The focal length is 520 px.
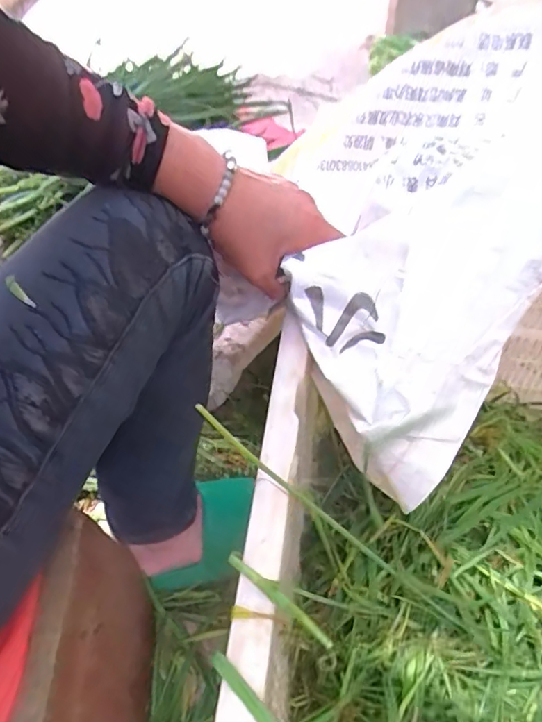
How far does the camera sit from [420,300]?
1.261 ft

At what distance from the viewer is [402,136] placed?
0.497 meters

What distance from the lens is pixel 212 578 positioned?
0.606 meters

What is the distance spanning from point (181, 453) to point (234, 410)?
341 mm

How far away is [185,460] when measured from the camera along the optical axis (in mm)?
495

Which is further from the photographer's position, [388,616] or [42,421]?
[388,616]

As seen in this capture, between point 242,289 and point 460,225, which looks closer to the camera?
point 460,225

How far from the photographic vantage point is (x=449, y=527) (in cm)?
51.0

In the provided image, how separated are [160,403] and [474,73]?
377 millimetres

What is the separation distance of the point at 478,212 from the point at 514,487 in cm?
30.8

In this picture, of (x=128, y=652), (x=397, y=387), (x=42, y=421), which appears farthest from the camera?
(x=128, y=652)

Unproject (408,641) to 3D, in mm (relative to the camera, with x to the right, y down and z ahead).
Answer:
(133, 273, 461)

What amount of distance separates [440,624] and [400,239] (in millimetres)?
364

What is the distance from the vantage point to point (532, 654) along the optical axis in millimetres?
486

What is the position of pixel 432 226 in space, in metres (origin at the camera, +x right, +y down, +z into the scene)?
(0.116, -0.091, 0.397)

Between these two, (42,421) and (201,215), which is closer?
(42,421)

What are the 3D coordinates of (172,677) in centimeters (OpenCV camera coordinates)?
(-11.7, 37.2, 55.2)

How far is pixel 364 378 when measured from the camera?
386mm

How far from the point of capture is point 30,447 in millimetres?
314

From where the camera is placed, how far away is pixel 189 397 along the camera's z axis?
0.469 m

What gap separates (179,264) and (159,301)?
3.0 cm

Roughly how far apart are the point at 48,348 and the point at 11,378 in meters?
0.028

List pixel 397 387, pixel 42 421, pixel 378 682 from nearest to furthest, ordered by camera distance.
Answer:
pixel 42 421 < pixel 397 387 < pixel 378 682
